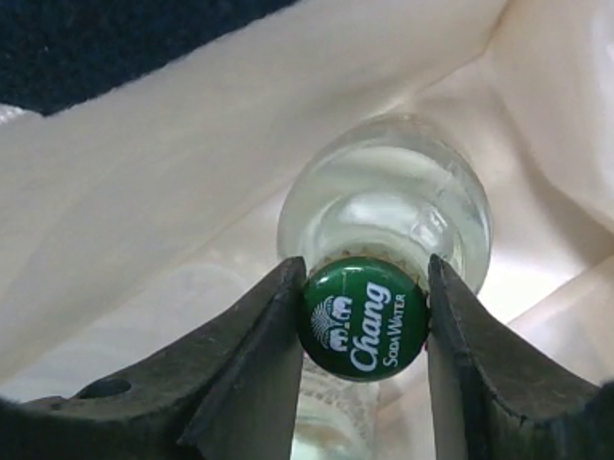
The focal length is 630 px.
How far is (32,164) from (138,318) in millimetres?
229

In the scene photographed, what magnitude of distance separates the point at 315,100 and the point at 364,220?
4.2 cm

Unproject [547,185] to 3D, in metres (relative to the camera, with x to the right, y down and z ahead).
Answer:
(0.116, -0.021, 0.292)

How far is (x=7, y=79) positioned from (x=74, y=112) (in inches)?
1.36

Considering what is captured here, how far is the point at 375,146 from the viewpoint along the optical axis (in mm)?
166

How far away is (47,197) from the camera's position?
138 millimetres

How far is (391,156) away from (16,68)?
108 millimetres

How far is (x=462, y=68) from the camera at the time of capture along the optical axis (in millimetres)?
288

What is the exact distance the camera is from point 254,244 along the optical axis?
1.068 feet

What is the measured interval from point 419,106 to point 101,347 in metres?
0.20

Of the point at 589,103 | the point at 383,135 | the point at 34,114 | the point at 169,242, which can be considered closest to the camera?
the point at 34,114

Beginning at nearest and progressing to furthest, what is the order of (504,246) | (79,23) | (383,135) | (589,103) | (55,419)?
1. (55,419)
2. (79,23)
3. (589,103)
4. (383,135)
5. (504,246)

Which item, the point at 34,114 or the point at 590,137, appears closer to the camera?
the point at 34,114

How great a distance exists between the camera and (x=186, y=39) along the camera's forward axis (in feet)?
0.25

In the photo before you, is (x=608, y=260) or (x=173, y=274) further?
(x=173, y=274)

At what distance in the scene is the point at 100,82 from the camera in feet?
0.26

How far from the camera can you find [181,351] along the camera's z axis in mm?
90

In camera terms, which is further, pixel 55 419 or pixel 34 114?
pixel 34 114

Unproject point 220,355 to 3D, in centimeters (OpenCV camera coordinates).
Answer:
(-1.2, 1.7, 9.0)

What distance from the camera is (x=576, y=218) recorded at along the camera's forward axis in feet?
0.96

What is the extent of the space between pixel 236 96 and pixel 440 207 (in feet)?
0.20

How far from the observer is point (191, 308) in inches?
13.14

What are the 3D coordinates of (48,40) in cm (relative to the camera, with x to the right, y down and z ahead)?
(-2.7, -2.0, 6.9)
